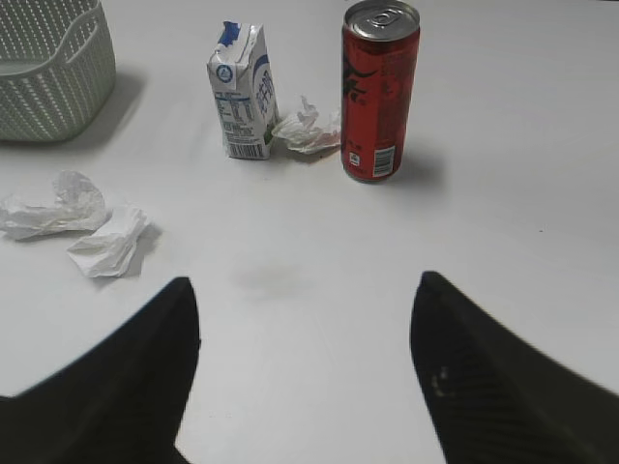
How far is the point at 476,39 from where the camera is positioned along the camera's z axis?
21.98 inches

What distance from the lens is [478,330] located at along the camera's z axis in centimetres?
9.2

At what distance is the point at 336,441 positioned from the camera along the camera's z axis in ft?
0.97

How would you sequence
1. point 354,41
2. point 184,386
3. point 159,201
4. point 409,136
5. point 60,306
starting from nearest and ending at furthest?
point 184,386
point 354,41
point 60,306
point 159,201
point 409,136

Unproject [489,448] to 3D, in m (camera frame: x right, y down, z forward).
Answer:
(0.030, 0.039, 0.081)

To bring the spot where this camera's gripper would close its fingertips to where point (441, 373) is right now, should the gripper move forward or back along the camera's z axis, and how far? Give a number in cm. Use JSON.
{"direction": "back", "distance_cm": 1.9}

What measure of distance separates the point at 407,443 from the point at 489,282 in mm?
134

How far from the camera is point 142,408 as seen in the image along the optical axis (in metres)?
0.08

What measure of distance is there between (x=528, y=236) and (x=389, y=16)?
0.20m

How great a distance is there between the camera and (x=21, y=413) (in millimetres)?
64

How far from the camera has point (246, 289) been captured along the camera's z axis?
0.36 meters

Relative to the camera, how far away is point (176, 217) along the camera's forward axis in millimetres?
413

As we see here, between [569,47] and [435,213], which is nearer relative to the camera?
[435,213]

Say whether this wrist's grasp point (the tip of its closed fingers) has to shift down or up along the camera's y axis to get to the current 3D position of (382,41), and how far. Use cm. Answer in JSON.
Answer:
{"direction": "up", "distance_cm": 14.2}

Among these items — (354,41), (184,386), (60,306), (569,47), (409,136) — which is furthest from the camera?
(569,47)

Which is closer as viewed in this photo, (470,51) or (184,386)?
(184,386)

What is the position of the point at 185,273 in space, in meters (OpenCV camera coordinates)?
(-0.100, 0.046, 0.377)

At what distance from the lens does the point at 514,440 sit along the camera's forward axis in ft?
0.24

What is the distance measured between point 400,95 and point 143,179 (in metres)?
0.25

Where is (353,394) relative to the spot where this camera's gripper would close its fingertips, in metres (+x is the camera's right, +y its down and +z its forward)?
(0.029, 0.093, 0.191)

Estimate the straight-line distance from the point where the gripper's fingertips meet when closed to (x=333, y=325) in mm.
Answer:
229

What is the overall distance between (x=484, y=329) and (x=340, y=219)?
0.31 m

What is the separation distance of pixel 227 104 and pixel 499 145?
0.832 feet

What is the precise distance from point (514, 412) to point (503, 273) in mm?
314

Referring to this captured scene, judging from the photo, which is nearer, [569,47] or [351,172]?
[351,172]

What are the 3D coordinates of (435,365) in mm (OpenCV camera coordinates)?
(27, 33, 105)

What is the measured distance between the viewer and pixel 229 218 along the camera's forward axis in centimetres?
41.0
